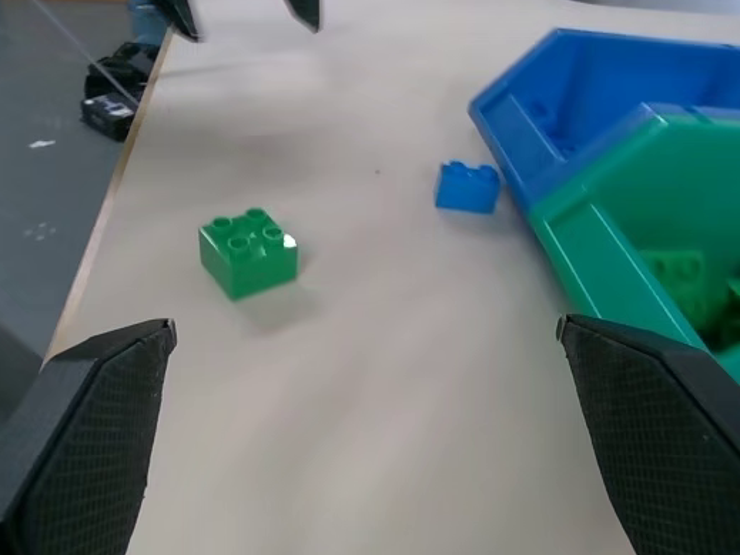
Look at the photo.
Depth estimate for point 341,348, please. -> 22.3 cm.
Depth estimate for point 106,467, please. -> 6.9 cm.
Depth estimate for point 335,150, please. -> 35.3 cm.
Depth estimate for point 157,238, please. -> 26.4 cm.
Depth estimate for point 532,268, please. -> 27.6 cm.
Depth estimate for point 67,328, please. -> 21.2 cm.
